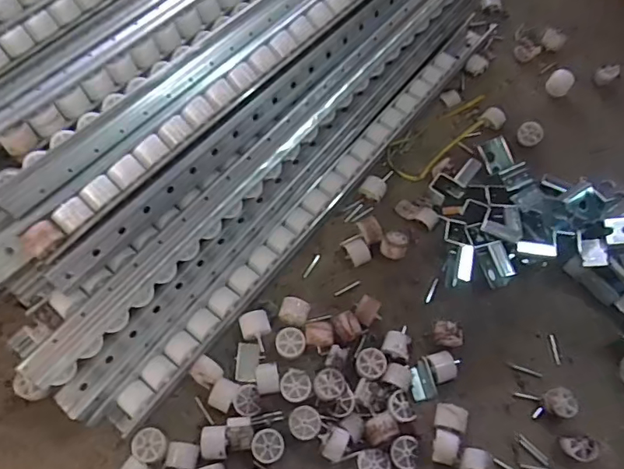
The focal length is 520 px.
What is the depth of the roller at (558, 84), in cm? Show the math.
Endpoints: (569, 70), (550, 96)
Real size: about 5.1 cm
Apparent size = sqrt((569 - 550)^2 + (96 - 70)^2) = 32 px
Depth = focal length * real size / apparent size = 520 * 5.1 / 32 = 82.9 cm
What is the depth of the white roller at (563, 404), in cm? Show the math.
Endpoints: (543, 402), (578, 402)
Real size: about 4.0 cm
Apparent size = 578 - 543 = 35 px
Depth = focal length * real size / apparent size = 520 * 4.0 / 35 = 59.4 cm
